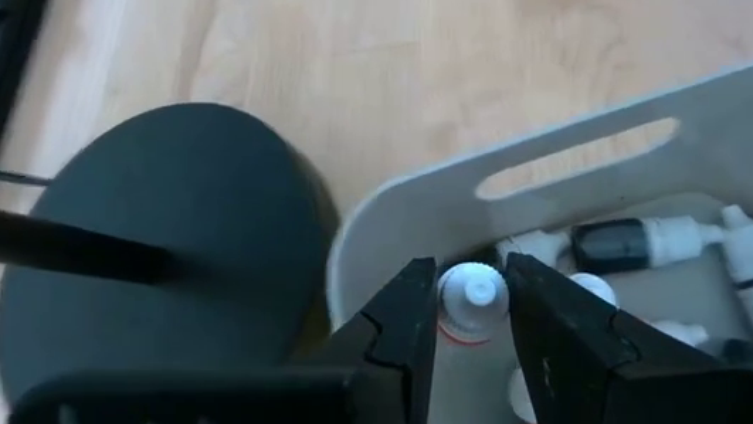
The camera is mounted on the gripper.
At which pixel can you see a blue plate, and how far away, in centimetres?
The camera can't see the blue plate from here.
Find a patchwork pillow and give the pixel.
I'd need a view that shows the patchwork pillow, and this one doesn't.
Locate a white-capped food coloring bottle and estimate the distance from the camera (centimetres).
x=471, y=298, 9.7cm
